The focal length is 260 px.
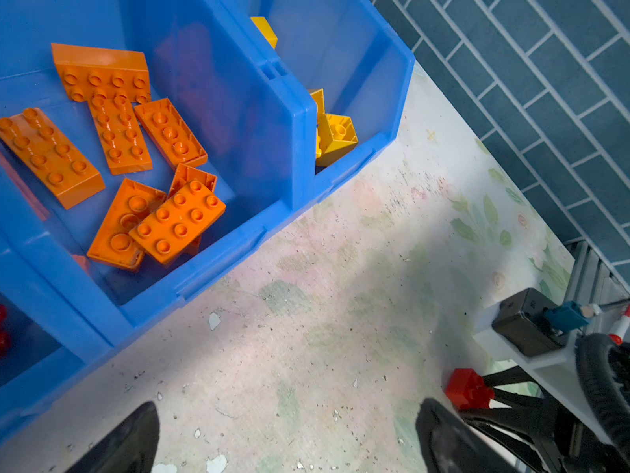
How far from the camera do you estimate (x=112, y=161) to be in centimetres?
19.7

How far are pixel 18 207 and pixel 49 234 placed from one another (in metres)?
0.013

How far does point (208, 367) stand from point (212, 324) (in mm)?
30

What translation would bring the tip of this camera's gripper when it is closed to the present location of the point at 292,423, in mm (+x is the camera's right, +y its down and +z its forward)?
(-8, 83, 110)

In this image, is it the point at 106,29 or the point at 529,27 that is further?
the point at 529,27

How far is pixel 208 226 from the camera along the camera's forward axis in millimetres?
190

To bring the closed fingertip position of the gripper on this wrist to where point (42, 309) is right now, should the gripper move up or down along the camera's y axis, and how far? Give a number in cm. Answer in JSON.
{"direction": "up", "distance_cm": 3.0}

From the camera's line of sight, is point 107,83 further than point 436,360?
No

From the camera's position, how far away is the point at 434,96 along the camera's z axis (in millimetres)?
511

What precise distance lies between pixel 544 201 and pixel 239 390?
2.242ft

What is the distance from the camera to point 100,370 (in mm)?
157

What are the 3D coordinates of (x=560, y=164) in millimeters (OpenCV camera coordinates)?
(454, -123, 555)

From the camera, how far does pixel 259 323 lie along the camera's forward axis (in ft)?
0.711

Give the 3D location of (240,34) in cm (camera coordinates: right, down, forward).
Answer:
(-4.7, -11.7, 16.8)

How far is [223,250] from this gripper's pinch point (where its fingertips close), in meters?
0.103

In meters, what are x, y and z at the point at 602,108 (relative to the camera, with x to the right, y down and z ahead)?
(0.457, -0.190, 0.491)

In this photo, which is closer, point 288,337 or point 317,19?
point 288,337

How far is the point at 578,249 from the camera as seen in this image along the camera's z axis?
57.8 centimetres

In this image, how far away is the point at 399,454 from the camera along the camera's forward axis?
0.233 metres

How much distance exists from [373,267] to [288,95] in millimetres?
191

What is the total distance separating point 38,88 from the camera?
0.199 metres

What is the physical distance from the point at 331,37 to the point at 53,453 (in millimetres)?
368

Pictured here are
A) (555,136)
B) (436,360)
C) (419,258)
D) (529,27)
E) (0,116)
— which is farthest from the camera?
(555,136)

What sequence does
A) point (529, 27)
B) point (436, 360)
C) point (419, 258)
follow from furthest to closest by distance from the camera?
point (529, 27) > point (419, 258) > point (436, 360)

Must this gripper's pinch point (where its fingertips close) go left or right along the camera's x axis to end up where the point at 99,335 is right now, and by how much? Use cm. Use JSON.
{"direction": "left", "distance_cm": 9.2}

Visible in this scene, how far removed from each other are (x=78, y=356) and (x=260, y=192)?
152 mm

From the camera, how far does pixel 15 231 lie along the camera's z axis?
3.15 inches
